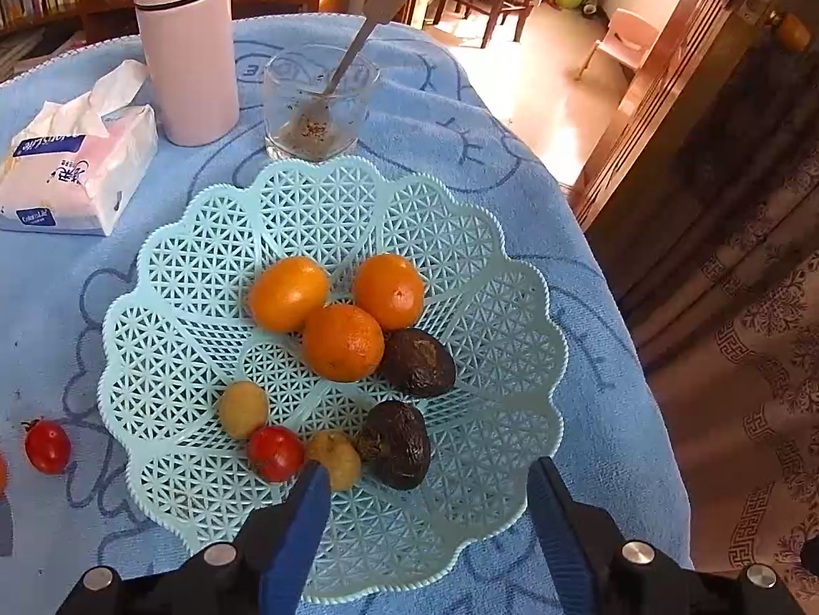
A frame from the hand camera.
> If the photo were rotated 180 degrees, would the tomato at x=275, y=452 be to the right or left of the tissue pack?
left
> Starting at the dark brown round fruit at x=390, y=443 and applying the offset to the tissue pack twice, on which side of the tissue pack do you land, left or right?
left
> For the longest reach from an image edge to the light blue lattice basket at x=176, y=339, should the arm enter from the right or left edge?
right
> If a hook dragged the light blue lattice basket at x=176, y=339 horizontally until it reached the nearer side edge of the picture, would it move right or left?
left
